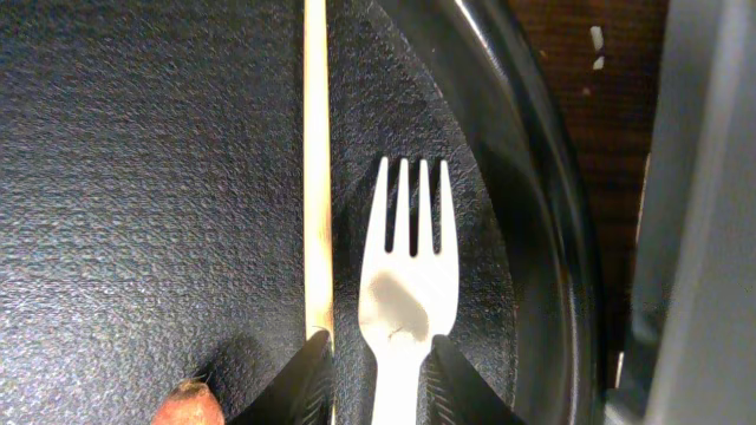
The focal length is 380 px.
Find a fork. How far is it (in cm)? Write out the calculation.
Position in the image: (408, 283)
Edges: (361, 289), (457, 295)
Span in pixels = √((457 − 361)² + (295 − 289)²) = 96 px
Physical span ≈ 2.5 cm
Depth = focal length × physical span ÷ span in pixels = 380 × 2.5 ÷ 96 = 9.9 cm
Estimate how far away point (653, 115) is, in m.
0.11
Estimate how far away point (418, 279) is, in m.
0.10
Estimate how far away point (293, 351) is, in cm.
11.3
